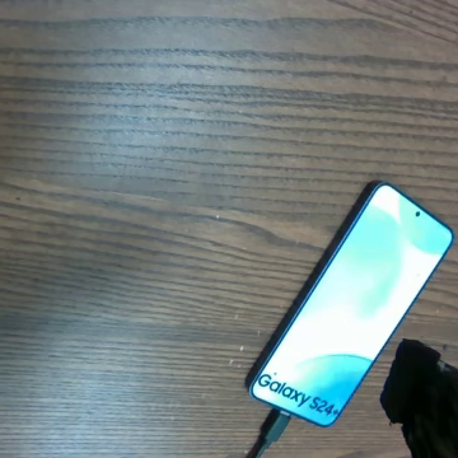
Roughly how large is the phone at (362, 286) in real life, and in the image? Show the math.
Actual span ~ 15.5 cm
Endpoints: (282, 410), (416, 204)
Apparent span = sqrt((416 - 282)**2 + (410 - 204)**2) = 246 px
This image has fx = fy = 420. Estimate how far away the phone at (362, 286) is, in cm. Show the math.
Depth = focal length * actual span / apparent span = 420 * 15.5 / 246 = 26.5 cm
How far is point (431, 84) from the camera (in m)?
0.247
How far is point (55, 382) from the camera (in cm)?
23.4
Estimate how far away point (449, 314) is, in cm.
29.5
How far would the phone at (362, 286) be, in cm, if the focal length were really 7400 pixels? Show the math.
Depth = focal length * actual span / apparent span = 7400 * 15.5 / 246 = 466.3 cm
